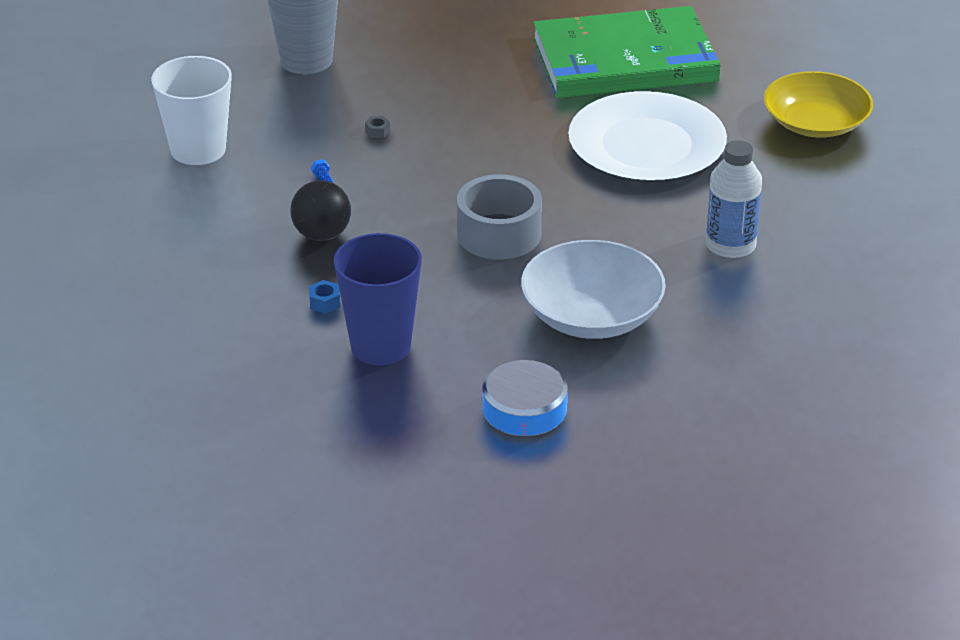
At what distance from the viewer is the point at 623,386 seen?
2.347 metres

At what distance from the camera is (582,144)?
2666mm

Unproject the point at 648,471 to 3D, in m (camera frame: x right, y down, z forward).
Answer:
(0.164, 0.148, 2.247)

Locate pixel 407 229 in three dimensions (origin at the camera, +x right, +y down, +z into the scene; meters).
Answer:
(-0.080, -0.100, 2.559)

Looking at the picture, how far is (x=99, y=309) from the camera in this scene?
244.7 centimetres

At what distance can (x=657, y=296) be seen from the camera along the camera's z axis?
2414 millimetres

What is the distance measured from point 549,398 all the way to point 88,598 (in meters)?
0.492

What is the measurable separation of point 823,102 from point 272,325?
755 mm

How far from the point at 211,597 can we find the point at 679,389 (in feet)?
1.762

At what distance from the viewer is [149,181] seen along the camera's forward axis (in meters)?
2.631

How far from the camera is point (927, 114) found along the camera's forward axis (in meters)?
2.738

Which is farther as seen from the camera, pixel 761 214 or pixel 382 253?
pixel 761 214

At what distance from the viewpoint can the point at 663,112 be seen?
2727 mm

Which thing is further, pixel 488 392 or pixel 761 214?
pixel 761 214

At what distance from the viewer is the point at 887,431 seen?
7.522 ft

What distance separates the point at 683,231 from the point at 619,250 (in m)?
0.120

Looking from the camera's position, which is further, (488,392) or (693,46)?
(693,46)
